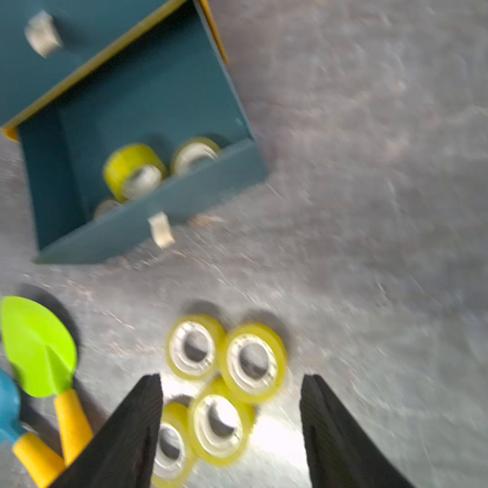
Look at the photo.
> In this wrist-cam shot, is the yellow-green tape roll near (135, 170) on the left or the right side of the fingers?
Left.
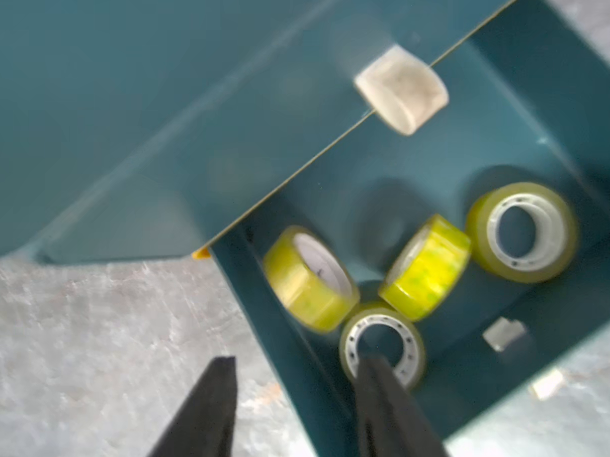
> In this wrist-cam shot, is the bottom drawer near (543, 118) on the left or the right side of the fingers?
Right.
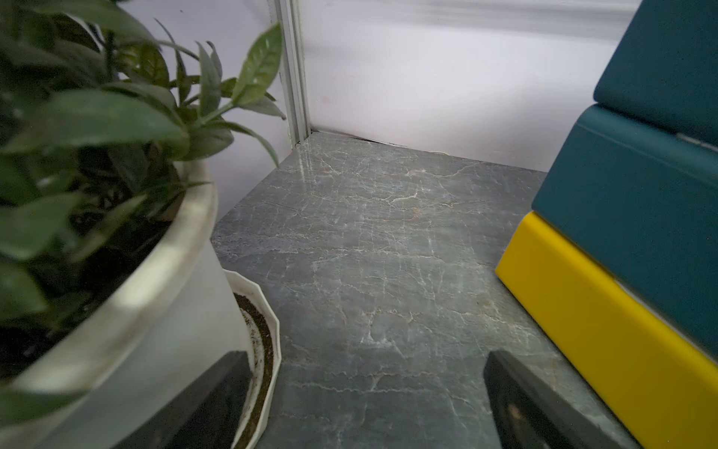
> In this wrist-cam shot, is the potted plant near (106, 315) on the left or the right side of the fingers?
Left.
